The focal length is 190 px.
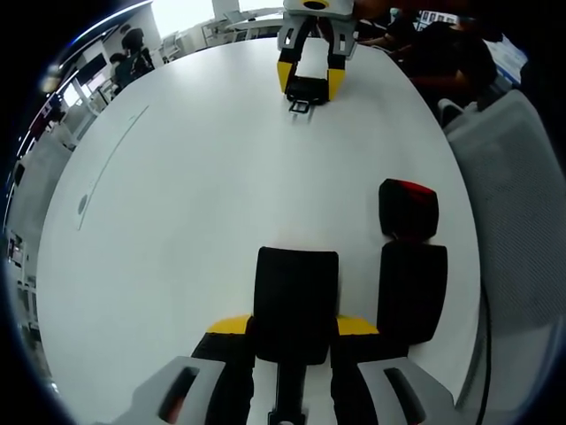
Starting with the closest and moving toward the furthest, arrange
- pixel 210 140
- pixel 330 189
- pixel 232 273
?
pixel 232 273 → pixel 330 189 → pixel 210 140

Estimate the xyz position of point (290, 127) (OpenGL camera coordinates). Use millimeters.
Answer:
(-2, 110, -188)

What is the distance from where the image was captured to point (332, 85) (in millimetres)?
185

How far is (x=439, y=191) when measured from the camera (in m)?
0.158

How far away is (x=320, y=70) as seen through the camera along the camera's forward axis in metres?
0.249

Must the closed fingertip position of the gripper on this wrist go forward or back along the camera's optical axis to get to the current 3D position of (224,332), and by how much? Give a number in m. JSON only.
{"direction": "back", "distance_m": 0.037}

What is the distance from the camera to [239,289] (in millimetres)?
133

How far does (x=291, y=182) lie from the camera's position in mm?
163

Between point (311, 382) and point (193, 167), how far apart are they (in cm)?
22.9

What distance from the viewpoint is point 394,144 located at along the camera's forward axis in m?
0.180

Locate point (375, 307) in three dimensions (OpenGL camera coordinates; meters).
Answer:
(0.064, -0.062, -0.125)

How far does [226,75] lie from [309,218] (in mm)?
332

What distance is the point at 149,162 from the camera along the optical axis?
0.185 meters

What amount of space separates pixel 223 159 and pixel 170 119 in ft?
0.544

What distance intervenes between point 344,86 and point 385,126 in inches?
4.17

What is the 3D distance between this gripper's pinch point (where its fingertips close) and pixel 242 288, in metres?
0.046

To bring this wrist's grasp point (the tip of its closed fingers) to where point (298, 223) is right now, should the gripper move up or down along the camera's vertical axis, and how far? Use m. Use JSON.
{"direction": "up", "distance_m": 0.061}

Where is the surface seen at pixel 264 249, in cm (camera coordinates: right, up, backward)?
(-1.6, -1.3, -11.2)

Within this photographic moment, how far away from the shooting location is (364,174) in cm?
16.5

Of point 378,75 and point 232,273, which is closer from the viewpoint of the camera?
point 232,273

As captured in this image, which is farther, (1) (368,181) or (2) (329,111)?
(2) (329,111)

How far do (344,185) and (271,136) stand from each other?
94mm

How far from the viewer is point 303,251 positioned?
110 mm

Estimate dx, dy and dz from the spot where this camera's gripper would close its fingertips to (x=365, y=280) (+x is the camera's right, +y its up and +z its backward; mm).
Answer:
(53, 18, -17)

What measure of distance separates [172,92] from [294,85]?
0.282 m

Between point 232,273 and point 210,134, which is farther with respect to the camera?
point 210,134

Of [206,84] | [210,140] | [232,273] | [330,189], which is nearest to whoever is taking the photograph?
[232,273]
